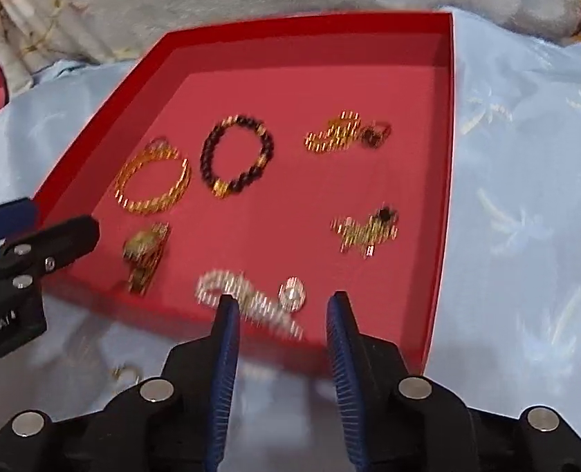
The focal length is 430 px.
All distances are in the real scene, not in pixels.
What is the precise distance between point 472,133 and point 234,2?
0.287 metres

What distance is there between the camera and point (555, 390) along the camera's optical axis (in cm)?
15.9

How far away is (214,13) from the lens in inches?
16.36

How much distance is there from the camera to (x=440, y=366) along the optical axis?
181 millimetres

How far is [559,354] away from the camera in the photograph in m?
0.169

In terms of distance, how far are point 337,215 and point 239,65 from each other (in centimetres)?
18.8

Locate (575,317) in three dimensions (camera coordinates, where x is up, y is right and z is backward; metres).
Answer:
(-0.043, 0.141, -0.176)

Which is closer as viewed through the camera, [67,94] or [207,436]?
[207,436]

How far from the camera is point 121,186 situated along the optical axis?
29.5 centimetres

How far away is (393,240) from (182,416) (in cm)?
16.6

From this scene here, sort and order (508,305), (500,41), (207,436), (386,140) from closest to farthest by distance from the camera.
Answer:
(207,436), (508,305), (386,140), (500,41)

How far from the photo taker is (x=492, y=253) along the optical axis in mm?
211

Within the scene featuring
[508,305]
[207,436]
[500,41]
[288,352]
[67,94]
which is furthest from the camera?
[67,94]

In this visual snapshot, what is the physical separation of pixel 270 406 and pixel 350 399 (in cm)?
10.7

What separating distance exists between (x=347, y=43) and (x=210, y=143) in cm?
12.9

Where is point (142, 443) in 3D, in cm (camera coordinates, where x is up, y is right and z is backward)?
(-3.6, -2.5, -6.4)

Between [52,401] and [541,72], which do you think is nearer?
[52,401]

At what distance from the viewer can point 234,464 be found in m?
0.166

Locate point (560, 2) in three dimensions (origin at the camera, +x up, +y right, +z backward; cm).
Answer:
(19.9, 24.1, -27.9)

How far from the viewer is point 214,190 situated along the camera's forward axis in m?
0.268

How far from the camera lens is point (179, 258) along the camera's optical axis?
0.247 metres

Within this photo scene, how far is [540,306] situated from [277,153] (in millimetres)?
187

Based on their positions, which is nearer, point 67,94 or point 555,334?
point 555,334
